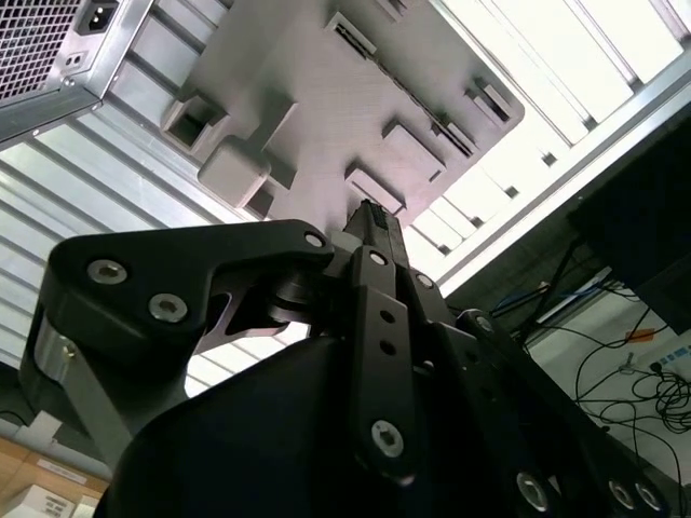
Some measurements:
Estimate the camera's range to the point at 626,331.
approximately 51.7in
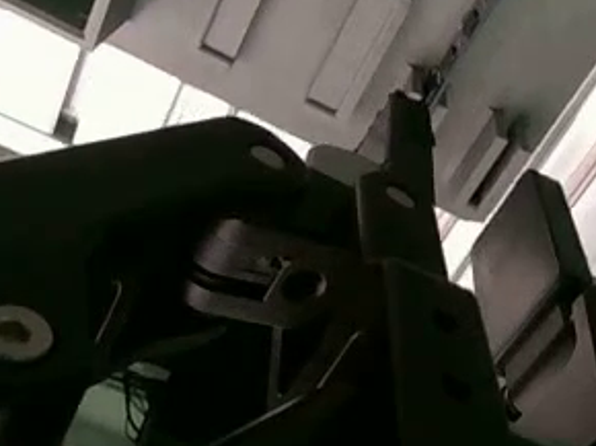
Estimate the camera's range to the point at 140,165.
approximately 4.1in
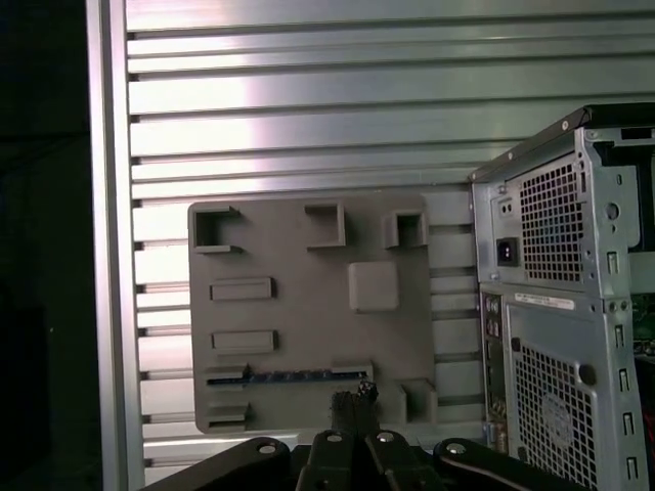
Estimate the camera's range to the point at 569,326.
approximately 9.3in
